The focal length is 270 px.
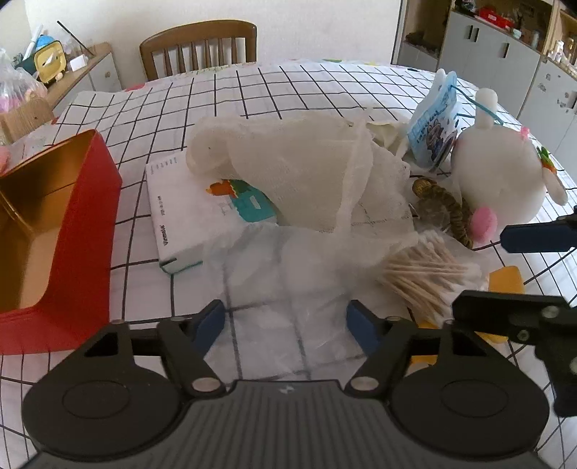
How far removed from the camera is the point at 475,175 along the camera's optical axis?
0.615 feet

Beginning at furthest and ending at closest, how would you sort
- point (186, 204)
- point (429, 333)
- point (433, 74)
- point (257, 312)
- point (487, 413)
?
point (433, 74), point (186, 204), point (257, 312), point (429, 333), point (487, 413)

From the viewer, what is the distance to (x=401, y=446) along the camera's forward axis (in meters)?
0.036

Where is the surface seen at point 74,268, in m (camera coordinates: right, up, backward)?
(-0.130, -0.017, -0.127)

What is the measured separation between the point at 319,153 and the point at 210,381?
0.550ft

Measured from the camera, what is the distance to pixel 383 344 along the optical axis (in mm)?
82

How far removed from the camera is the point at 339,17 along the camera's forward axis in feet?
2.841

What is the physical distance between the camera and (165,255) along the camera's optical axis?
164 millimetres

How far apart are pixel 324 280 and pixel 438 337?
0.330 feet

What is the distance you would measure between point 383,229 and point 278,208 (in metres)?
0.084

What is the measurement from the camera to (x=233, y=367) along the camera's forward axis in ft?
0.469

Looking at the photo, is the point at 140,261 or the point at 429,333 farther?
the point at 140,261

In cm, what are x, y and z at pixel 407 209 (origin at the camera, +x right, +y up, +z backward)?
(9.7, 2.5, -19.9)

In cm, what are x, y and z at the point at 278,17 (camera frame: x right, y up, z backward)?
(-3.0, 91.7, -82.5)

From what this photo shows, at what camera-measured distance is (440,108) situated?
7.80 inches

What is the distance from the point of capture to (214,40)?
0.778 metres

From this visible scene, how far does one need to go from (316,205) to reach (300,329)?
84 mm

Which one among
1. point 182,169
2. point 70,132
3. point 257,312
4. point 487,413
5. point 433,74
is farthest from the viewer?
point 433,74

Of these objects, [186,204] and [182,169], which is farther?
[182,169]

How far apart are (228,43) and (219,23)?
9.8 centimetres

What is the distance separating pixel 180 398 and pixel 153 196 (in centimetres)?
17.7

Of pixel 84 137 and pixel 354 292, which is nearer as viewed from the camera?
pixel 354 292

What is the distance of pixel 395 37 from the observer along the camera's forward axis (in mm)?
1026
